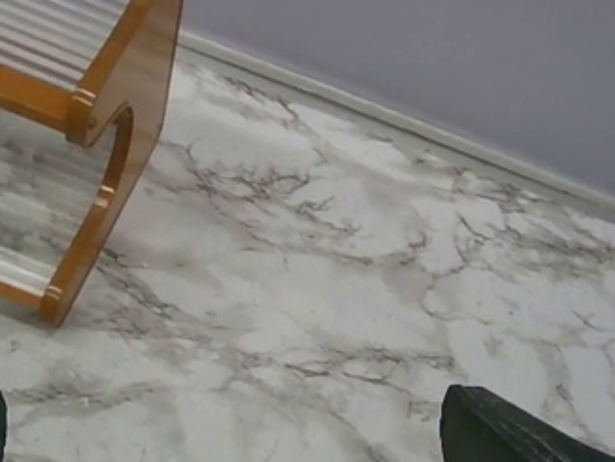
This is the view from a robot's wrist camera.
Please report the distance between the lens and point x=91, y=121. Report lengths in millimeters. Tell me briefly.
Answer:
Roughly 366 mm from the viewpoint.
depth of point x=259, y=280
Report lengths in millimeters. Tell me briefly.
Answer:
Approximately 530 mm.
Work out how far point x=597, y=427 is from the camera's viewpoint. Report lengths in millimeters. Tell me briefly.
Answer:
Looks like 540 mm.
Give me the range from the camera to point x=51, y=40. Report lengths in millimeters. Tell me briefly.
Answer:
Approximately 395 mm.
